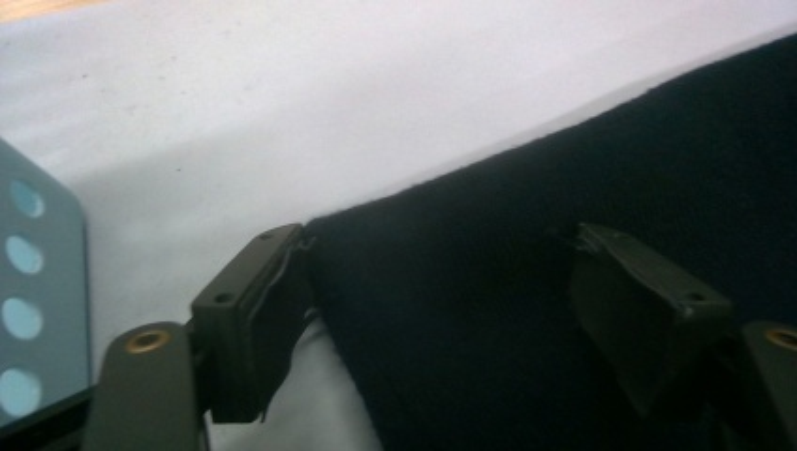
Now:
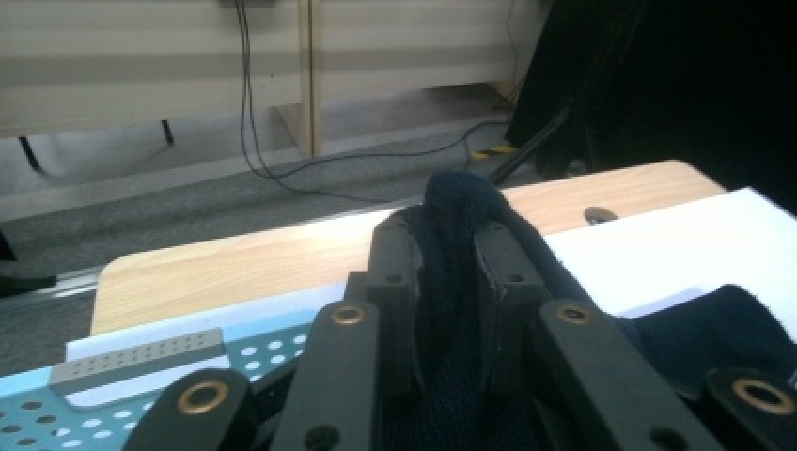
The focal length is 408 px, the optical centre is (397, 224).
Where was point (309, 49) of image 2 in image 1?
out of view
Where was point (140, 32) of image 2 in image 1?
out of view
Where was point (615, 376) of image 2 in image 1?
on the gripper
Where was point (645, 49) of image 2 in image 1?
out of view
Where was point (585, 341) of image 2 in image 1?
on the gripper
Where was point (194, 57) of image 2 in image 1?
out of view
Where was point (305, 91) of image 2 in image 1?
out of view
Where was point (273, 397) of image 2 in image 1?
on the gripper
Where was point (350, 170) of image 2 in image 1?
out of view
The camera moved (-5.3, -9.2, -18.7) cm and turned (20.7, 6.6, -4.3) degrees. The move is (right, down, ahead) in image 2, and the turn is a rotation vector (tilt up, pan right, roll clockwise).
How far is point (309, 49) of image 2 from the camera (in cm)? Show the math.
In image 1: out of view, so can't triangulate
Estimated depth ≈ 132.0 cm
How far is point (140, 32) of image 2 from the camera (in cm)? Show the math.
In image 1: out of view, so can't triangulate
Estimated depth ≈ 106.5 cm
